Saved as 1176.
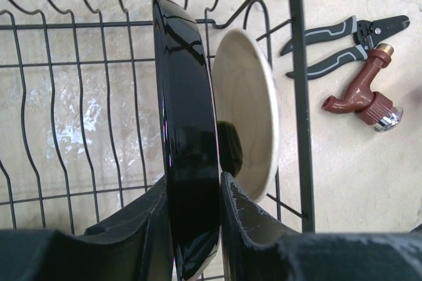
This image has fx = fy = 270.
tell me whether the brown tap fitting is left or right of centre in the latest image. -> Right
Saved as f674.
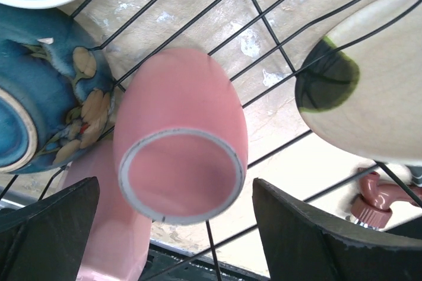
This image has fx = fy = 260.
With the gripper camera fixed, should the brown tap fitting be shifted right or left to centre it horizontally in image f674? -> Left
